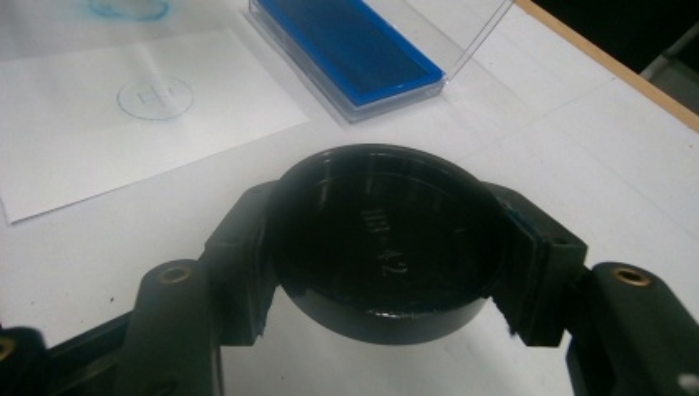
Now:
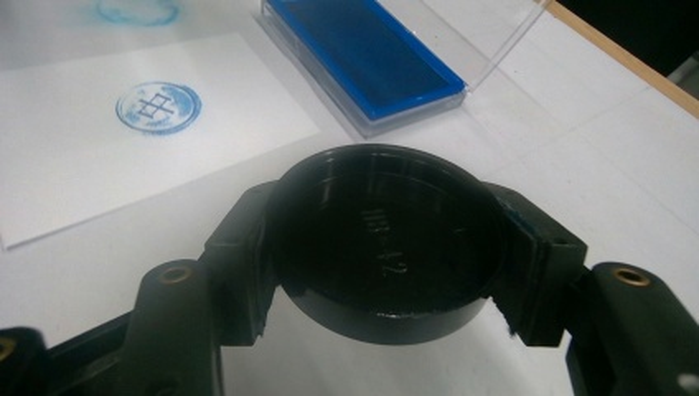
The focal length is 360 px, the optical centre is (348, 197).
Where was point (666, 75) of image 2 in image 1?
[638, 71]
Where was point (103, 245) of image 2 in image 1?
[108, 221]
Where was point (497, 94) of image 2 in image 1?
[473, 84]
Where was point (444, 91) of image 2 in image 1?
[424, 80]
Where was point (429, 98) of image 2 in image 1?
[410, 86]
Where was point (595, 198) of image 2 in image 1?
[565, 177]
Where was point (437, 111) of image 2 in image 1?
[418, 99]
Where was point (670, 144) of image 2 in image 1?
[633, 128]
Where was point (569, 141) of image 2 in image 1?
[541, 126]
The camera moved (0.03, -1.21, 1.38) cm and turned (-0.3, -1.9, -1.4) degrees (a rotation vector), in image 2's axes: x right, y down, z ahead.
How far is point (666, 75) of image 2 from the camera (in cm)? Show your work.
Match in image 1: (638, 71)
Lens distortion: small
With the camera's turn undone = (638, 71) rotated by (0.3, 1.9, 1.4) degrees = (662, 73)
Shift in x = 662 - 666 = -4 px, too small to triangulate
Estimated depth ≈ 133.6 cm
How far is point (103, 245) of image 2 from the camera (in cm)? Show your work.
Match in image 1: (108, 221)
Lens distortion: small
With the camera's turn undone = (108, 221) rotated by (0.3, 1.9, 1.4) degrees = (124, 213)
Shift in y = 213 - 245 = -32 px
Pixels from centre = 213 - 197 = 16 px
Depth = (focal length × move down - pixels from centre × move ahead) / shift = (360 × (-1.21) - 16 × 1.38) / (-32) = (-435.6 - 22.08) / (-32) = -457.68 / (-32) = 14.3 cm
